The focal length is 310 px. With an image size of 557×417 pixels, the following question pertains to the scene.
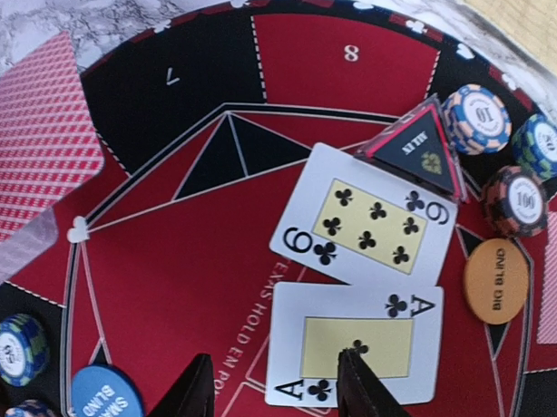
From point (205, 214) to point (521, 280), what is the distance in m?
0.184

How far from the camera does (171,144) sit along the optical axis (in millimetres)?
168

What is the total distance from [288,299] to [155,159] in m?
0.105

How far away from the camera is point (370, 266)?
15.0 cm

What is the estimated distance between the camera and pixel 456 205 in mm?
157

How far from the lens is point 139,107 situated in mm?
175

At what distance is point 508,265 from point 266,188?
145mm

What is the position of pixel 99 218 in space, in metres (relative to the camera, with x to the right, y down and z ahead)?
(-0.102, 0.005, 0.158)

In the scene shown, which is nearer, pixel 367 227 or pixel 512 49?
pixel 367 227

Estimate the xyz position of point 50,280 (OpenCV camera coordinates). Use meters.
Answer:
(-0.136, 0.043, 0.150)

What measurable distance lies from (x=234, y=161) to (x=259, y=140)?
18mm

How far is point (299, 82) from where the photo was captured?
17.7 cm

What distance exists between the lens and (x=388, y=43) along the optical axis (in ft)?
0.607

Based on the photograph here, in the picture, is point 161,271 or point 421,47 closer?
point 161,271

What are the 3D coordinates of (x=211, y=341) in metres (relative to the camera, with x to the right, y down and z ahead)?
(-0.033, 0.065, 0.142)

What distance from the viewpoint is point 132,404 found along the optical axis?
0.130m

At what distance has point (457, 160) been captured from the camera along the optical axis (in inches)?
6.18

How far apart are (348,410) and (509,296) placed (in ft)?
0.415

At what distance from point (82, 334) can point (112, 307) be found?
2.8 centimetres

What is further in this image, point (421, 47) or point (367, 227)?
point (421, 47)

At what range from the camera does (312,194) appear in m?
0.159
